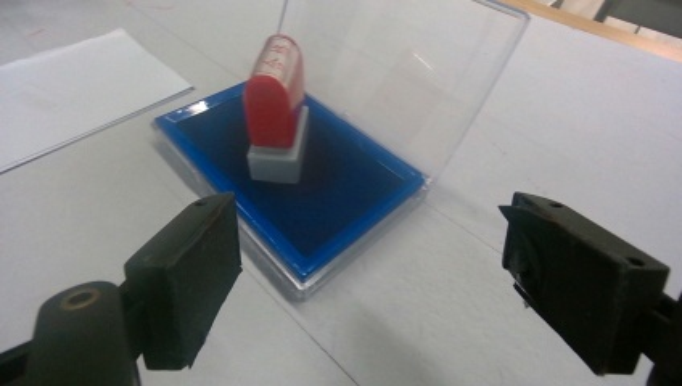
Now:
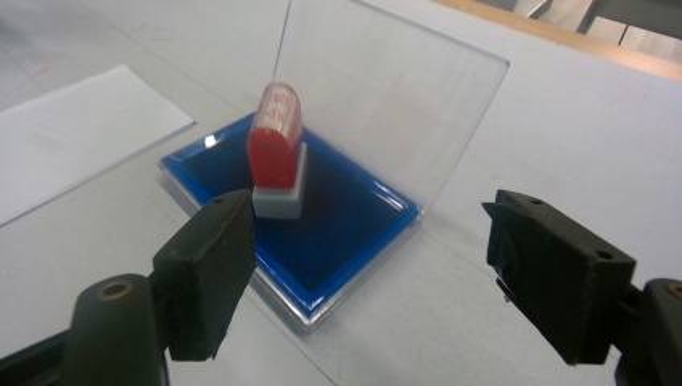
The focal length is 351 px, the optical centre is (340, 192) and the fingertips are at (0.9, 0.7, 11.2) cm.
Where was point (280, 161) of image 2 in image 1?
[279, 117]
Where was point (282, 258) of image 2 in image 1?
[278, 221]
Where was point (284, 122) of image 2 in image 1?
[284, 73]
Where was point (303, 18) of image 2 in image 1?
out of view
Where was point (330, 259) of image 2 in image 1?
[328, 225]
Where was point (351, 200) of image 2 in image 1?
[353, 167]
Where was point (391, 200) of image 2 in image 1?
[395, 169]
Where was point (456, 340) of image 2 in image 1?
[459, 314]
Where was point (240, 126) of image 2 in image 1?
[239, 89]
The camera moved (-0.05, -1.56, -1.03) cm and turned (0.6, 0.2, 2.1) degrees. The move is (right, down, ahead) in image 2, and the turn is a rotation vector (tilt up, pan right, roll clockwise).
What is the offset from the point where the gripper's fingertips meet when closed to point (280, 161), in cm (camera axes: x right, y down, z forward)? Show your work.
In image 1: (279, 117)
Lens distortion: small
Corrected for the turn = (279, 117) rotated by (-0.6, -0.2, -2.1) degrees = (275, 123)
Parallax in y = 123 - 161 = -38 px
Pixels from centre = 123 - 192 = -69 px
Depth = (focal length * move down - pixels from centre * move ahead) / parallax = (351 * (-1.56) - (-69) * (-1.03)) / (-38) = (-547.56 - 71.07) / (-38) = -618.63 / (-38) = 16.3 cm
Right of the camera = (x - centre x) * depth / focal length = (280 - 340) * 16.3 / 351 = -2.8 cm
Down from the camera = (y - centre y) * depth / focal length = (161 - 192) * 16.3 / 351 = -1.4 cm
Offset = (right, down, depth) - fingertips = (-2.8, -1.4, 16.3) - (0.9, 0.7, 11.2) = (-3.7, -2.1, 5.1) cm
Is that point where the fingertips would close? no
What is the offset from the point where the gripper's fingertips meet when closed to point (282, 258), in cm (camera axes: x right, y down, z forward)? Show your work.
In image 1: (278, 221)
Lens distortion: small
Corrected for the turn = (278, 221) rotated by (-0.6, -0.2, -2.1) degrees = (278, 227)
Parallax in y = 227 - 258 = -31 px
Pixels from centre = 227 - 192 = 35 px
Depth = (focal length * move down - pixels from centre * move ahead) / parallax = (351 * (-1.56) - 35 * (-1.03)) / (-31) = (-547.56 - (-36.05)) / (-31) = -511.51 / (-31) = 16.5 cm
Right of the camera = (x - centre x) * depth / focal length = (282 - 340) * 16.5 / 351 = -2.7 cm
Down from the camera = (y - centre y) * depth / focal length = (258 - 192) * 16.5 / 351 = 3.1 cm
Offset = (right, down, depth) - fingertips = (-2.7, 3.1, 16.5) - (0.9, 0.7, 11.2) = (-3.6, 2.4, 5.3) cm
Is that point where the fingertips would close? no
